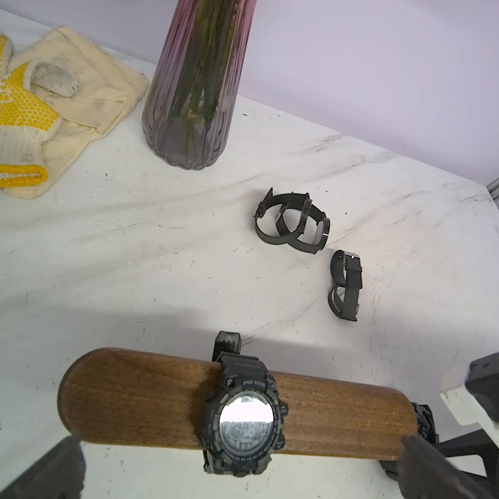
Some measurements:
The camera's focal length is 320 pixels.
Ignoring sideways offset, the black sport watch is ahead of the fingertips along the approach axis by 6.8 cm.
